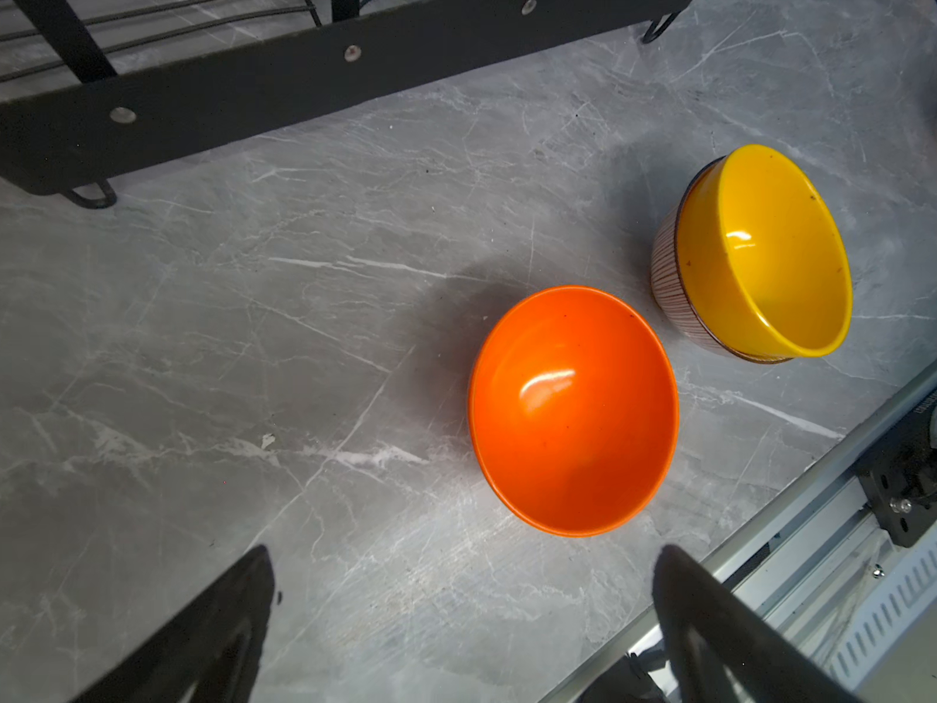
Robot, how far forward along the gripper's axis is the orange bowl near <574, 412> from your fingertips (inches)?
About 5.0 inches

Would the gripper have to move left or right to meet the yellow bowl near <762, 251>?
Right

Compute the x-y correction (end-effector frame, no approach) needed to point the gripper at the pale striped bowl near <669, 273>. (Unit: inches)
4.4 inches to the right and 0.9 inches up

How much do the fingers need to go left or right to get in line with the orange bowl near <574, 412> (inches)?
2.4 inches to the right

How far ahead of your fingertips is the pale striped bowl near <669, 273>, counting only the way the gripper faces (inches)?
About 5.8 inches

